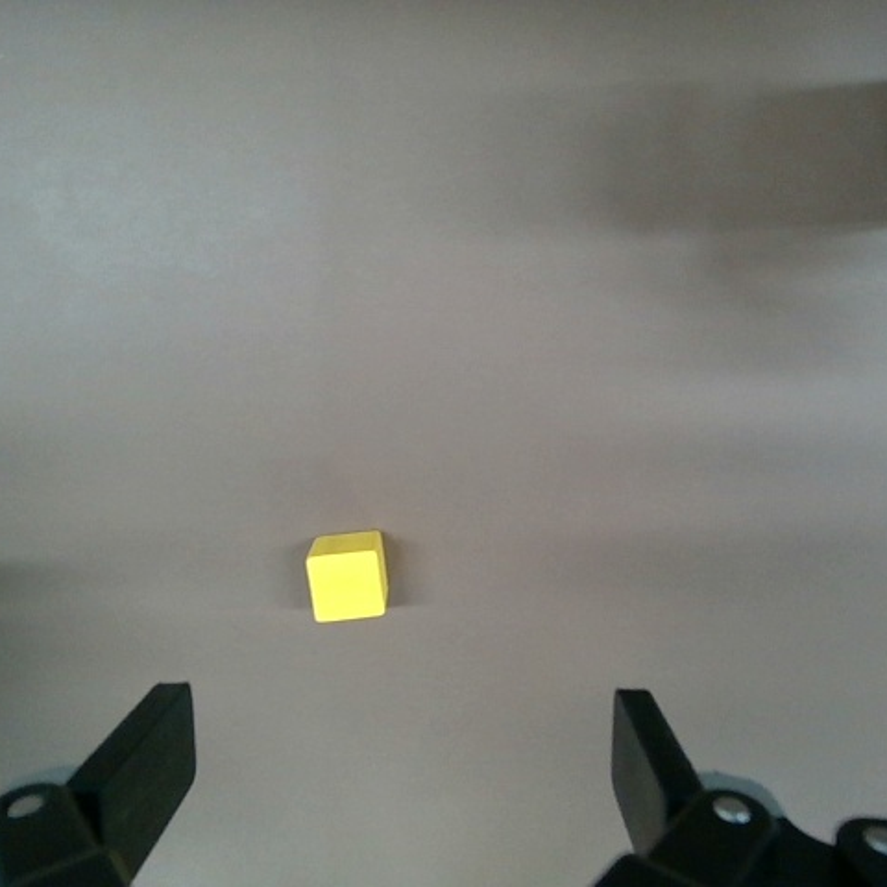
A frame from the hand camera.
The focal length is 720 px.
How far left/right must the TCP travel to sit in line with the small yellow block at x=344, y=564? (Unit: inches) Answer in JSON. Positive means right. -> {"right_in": -2.5}
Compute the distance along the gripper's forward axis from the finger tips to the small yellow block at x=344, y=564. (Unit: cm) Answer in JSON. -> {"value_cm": 32.9}
